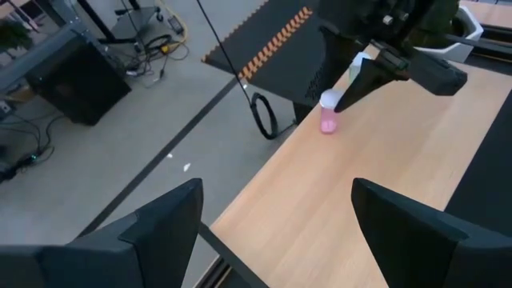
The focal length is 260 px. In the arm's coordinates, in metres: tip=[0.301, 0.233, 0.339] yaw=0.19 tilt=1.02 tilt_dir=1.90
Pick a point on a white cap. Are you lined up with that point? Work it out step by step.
White cap: pixel (330, 98)
Spot straight below the gripper: (313, 279)
Error right in the image ~ 0.048 m
Error up in the image ~ 0.179 m
Image right, in the arm's axes = (cos(yaw), sin(yaw)) = (cos(0.19), sin(0.19)) = (0.982, 0.189)
Image up, in the arm's axes = (-sin(yaw), cos(yaw)) = (-0.189, 0.982)
Move = error right * image right + error up * image up = 0.048 * (0.982, 0.189) + 0.179 * (-0.189, 0.982) = (0.013, 0.185) m
Target = tip + move = (0.301, 0.233) + (0.013, 0.185) = (0.314, 0.418) m
Length of the move = sqrt(0.013**2 + 0.185**2) = 0.185 m
Lined up (within 0.02 m)? 0.185 >= 0.02, so no
